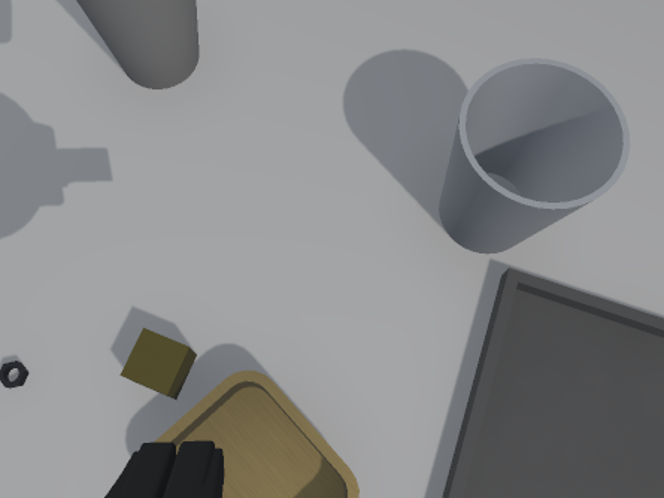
Compute the depth of the spot at pixel column 33, row 443 in camera coordinates. Give it in centimeters. A rough figure will do. -> approx. 33 centimeters
What's the 3D distance the cup near column 530, row 152 to the cube near column 158, row 363 (centimeters)? A rough figure will do. -> approx. 23 centimeters
Camera-to-cube near column 158, row 363 range (centimeters)? A rough figure will do. -> approx. 32 centimeters
Assess if the nut near column 6, row 372 is at a larger distance from the camera than the spot at pixel column 33, row 102. -> no
How far is the tray near column 267, row 485 from the nut near column 6, row 372 (centimeters)? A rough figure will do. -> approx. 15 centimeters
